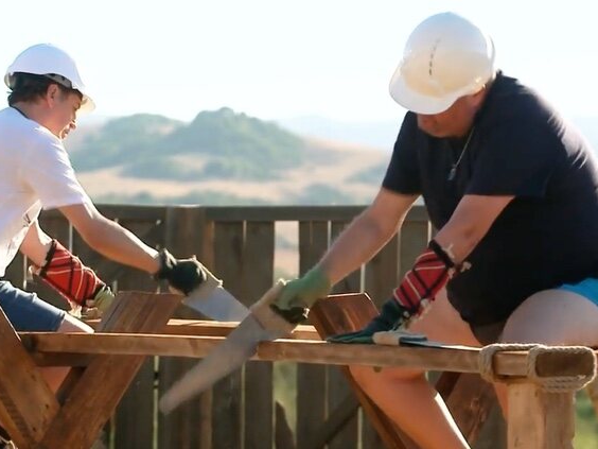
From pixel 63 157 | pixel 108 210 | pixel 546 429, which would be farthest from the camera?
pixel 108 210

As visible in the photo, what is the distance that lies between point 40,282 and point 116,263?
378 millimetres

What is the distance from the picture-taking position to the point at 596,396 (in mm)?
5224

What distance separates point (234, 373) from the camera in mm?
7822

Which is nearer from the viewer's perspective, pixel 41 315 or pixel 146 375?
pixel 41 315

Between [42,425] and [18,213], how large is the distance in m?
0.83

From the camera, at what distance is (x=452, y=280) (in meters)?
5.08

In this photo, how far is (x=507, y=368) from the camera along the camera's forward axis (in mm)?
4080

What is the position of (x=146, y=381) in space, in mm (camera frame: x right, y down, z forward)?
(-742, 765, 7938)

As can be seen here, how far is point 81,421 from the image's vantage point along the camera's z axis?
17.3ft

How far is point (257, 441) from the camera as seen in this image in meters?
7.85

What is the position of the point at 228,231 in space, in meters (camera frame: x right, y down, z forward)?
(-0.34, 0.04, 7.89)

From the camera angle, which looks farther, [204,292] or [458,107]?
[204,292]

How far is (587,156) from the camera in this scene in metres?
4.78

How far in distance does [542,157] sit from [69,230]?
3746 millimetres

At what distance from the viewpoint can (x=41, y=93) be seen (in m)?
5.76

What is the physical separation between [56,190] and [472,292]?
4.81 ft

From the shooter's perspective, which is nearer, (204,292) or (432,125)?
(432,125)

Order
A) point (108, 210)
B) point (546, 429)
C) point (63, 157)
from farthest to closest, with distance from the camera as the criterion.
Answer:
point (108, 210), point (63, 157), point (546, 429)

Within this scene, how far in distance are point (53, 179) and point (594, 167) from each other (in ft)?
5.97

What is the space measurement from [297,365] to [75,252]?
122 centimetres

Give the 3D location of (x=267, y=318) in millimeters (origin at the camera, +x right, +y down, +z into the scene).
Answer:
(-90, 273, 4706)

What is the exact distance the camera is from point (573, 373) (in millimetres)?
4093
